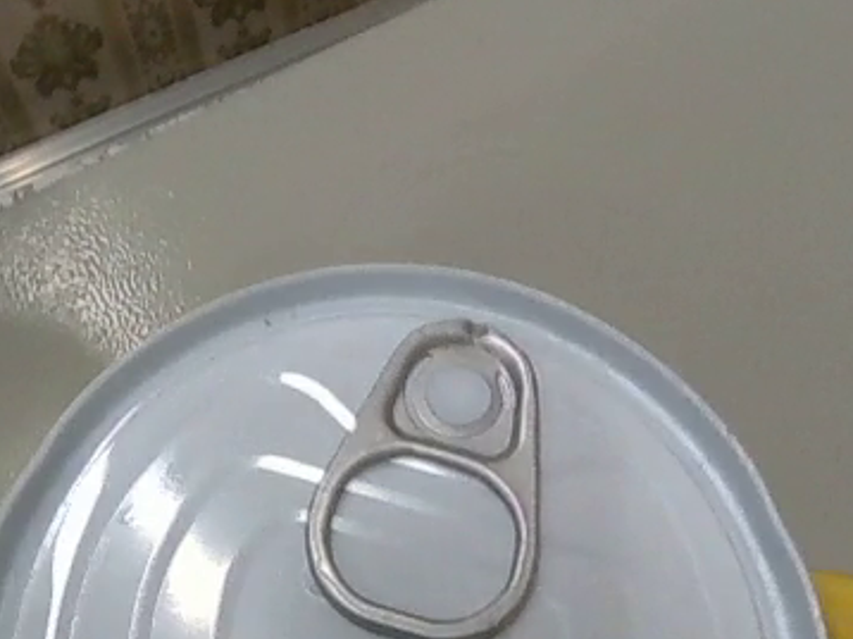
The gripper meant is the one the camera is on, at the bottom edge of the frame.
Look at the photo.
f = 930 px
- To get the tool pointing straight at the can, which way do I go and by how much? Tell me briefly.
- Translate 1 mm left and 15 mm up.
